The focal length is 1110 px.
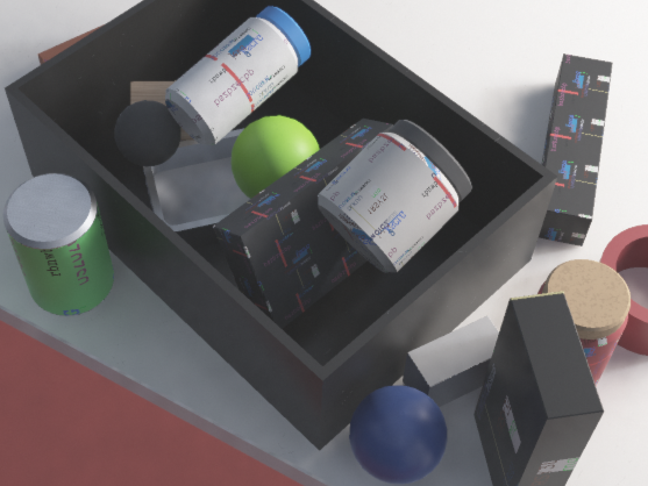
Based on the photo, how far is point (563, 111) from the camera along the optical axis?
102.4cm

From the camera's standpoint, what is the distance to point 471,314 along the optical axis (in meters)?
0.949

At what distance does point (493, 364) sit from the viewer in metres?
0.812

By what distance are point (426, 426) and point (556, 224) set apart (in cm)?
25.3

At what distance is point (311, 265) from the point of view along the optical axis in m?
0.902

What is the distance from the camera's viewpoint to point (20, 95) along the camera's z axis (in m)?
0.918

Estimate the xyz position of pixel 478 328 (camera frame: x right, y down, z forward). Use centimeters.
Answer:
(12.2, 6.8, 88.5)

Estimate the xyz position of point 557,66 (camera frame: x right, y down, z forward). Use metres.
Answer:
(0.231, -0.175, 1.112)

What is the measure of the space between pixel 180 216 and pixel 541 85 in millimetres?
380

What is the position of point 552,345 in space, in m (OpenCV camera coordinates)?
(0.148, 0.067, 0.727)

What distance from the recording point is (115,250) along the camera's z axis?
96.4 centimetres

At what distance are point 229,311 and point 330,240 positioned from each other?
0.396ft

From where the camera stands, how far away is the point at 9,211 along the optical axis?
2.835 feet

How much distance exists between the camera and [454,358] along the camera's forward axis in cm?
86.9

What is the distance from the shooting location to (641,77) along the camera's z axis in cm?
110.6
